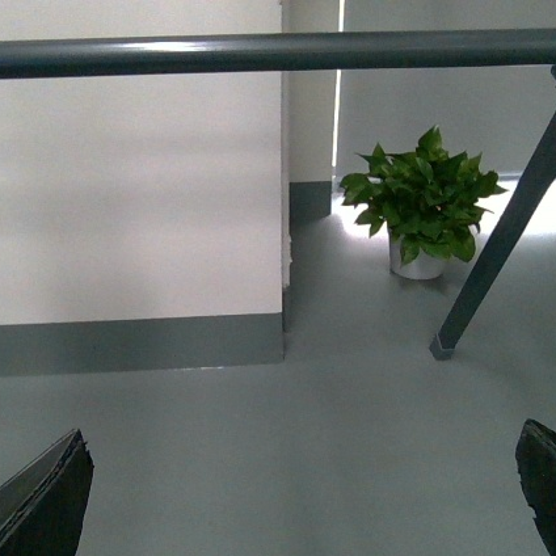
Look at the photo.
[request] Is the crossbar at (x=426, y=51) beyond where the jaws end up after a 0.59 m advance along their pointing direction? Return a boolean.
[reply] false
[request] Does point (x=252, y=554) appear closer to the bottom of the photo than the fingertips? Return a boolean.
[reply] true
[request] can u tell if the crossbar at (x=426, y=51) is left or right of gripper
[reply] right
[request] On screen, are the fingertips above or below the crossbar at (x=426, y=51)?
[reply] below
